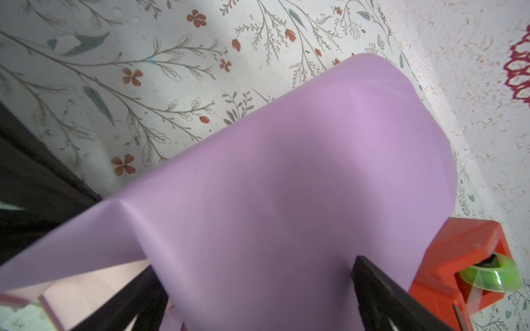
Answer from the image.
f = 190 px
- How far off are the gripper fingertips from the dispenser at x=458, y=258? Measure in centimetres. Round it. Answer in JSON.
- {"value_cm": 22}
